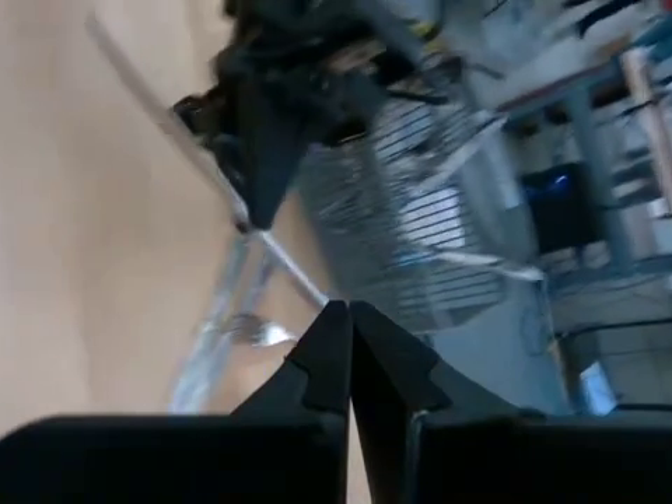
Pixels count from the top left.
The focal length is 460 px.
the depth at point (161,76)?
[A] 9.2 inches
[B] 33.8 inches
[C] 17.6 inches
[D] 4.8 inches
C
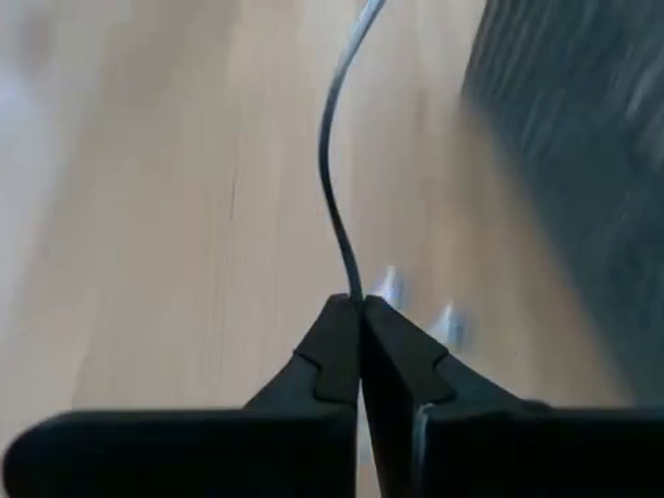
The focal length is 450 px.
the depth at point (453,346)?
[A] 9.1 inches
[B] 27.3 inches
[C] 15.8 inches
A
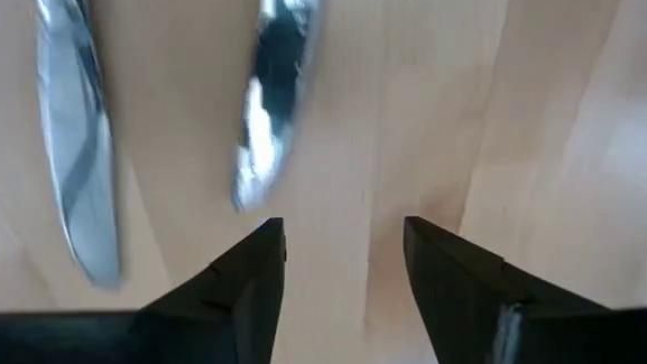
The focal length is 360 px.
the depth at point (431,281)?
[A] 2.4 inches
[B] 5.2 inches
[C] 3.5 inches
C
